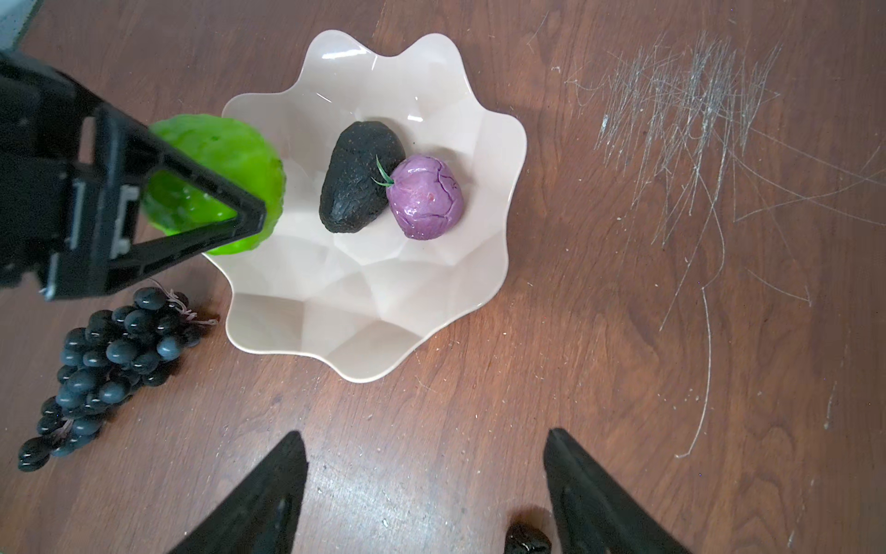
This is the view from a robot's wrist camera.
Forward distance along the approach axis, fingertips to the peach-cream fruit bowl at (383, 312)? In cm, please. Number only.
Answer:
14.1
Is the target, the peach-cream fruit bowl at (383, 312), left or right of where the fingers are?
Answer:
left
